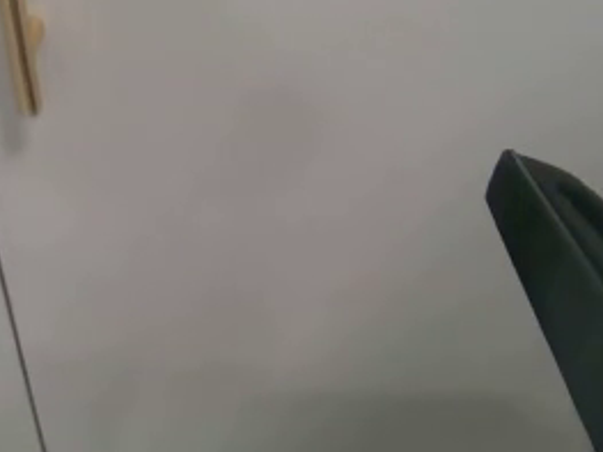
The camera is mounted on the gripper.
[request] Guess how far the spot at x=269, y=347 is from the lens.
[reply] around 0.474 m
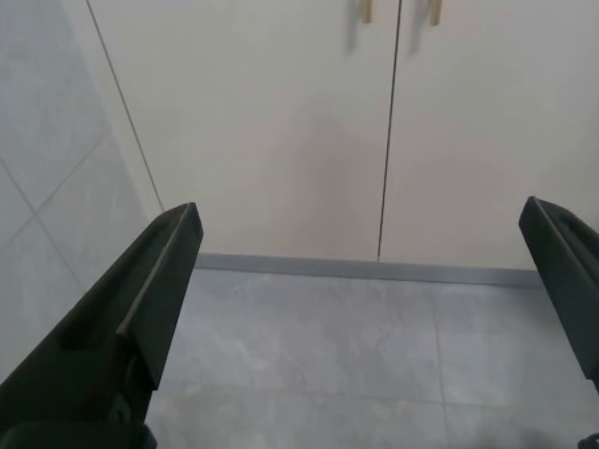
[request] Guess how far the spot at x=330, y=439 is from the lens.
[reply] around 0.750 m
